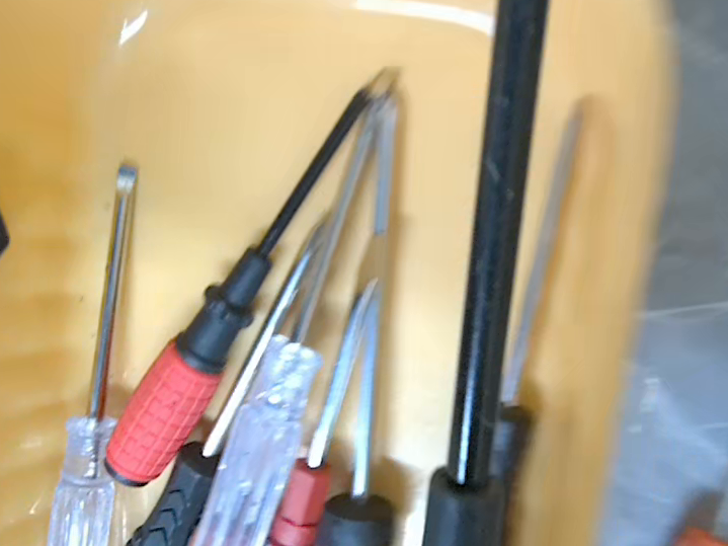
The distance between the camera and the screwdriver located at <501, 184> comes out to 7.4 cm.
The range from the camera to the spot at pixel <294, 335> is 19.9 cm.
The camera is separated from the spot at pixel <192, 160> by 20.8 cm.
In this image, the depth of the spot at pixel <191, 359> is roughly 19.5 cm.
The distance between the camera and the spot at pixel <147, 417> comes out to 19.8 cm.
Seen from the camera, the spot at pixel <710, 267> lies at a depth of 17.6 cm.
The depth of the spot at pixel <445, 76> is 19.1 cm.
